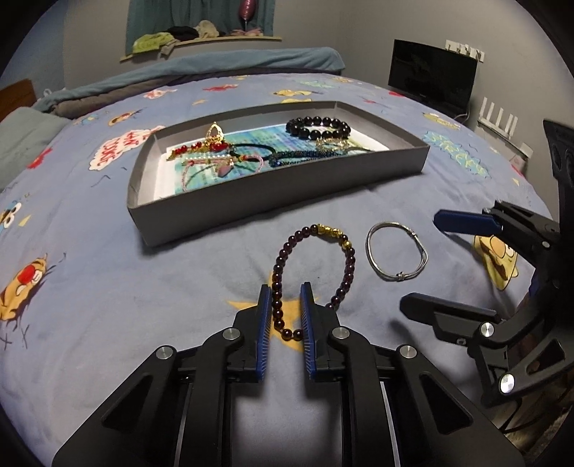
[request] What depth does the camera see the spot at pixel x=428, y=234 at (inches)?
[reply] Approx. 5.9 inches.
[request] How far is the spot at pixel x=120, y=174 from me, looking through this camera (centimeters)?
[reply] Approx. 21.0 centimeters.
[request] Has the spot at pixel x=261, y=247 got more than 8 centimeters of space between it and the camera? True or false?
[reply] True.
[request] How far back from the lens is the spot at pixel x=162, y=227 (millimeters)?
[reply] Approx. 130 millimeters.
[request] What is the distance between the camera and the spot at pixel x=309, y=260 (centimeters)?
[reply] Approx. 13.4 centimeters.
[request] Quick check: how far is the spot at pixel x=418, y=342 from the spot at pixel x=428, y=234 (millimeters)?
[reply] Approx. 88 millimeters.
